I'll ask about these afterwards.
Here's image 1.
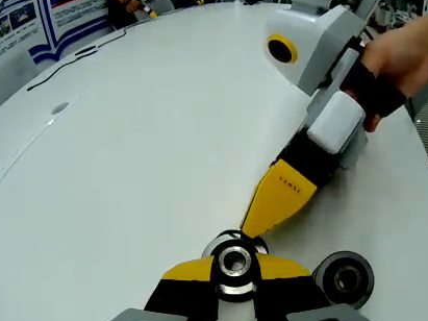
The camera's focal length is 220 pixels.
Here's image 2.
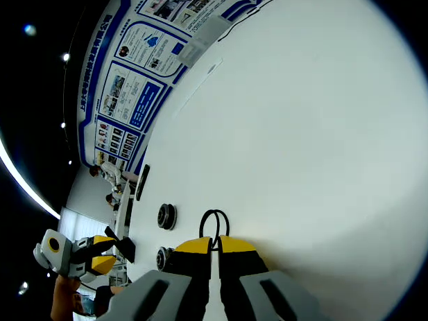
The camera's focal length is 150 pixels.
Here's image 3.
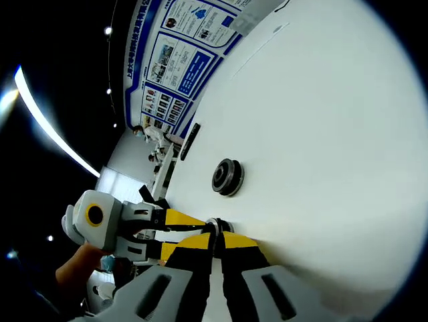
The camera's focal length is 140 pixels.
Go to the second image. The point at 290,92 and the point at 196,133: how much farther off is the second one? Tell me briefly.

Approximately 0.156 metres.

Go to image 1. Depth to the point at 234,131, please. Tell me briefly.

About 0.237 metres from the camera.

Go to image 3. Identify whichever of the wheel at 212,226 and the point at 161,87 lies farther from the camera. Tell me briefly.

Looks like the point at 161,87.

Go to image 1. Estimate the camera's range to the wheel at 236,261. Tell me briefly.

Somewhere near 0.122 metres.

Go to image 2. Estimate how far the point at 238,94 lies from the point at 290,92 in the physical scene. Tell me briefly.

Best guess: 0.095 metres.

